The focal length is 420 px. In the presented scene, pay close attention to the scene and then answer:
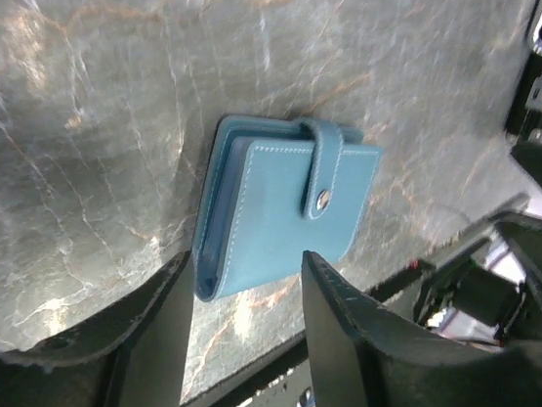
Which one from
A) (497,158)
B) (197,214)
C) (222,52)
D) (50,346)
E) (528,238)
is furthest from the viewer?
(497,158)

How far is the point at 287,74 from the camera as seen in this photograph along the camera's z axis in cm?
18.3

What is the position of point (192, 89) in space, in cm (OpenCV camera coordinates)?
(-2.8, -4.1, 15.1)

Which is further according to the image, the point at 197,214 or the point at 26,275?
the point at 197,214

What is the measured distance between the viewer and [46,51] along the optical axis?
0.365 ft

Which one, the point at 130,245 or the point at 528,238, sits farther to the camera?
the point at 528,238

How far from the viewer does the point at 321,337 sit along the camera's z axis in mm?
108

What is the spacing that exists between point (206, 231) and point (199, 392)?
11.2 centimetres

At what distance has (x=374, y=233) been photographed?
31.8 centimetres

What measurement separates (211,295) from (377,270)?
0.690ft

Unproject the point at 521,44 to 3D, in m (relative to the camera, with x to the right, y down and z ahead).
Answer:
(0.224, -0.142, 0.387)

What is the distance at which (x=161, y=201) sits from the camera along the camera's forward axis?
0.160 metres

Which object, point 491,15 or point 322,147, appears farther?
point 491,15

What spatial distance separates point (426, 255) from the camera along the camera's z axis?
438 millimetres

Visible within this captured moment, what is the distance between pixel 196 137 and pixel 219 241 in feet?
0.138

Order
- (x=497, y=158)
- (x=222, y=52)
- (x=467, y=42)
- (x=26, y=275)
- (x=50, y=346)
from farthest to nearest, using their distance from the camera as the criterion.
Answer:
(x=497, y=158) > (x=467, y=42) > (x=222, y=52) > (x=26, y=275) > (x=50, y=346)

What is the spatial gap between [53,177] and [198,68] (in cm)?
6.1

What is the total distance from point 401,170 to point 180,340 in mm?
235

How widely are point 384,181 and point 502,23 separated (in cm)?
16.6

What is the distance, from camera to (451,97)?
1.049 ft

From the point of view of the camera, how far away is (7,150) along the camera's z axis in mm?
113

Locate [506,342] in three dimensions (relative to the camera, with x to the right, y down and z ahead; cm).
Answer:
(26.1, 15.5, 47.7)

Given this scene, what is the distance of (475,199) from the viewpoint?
48.3 centimetres
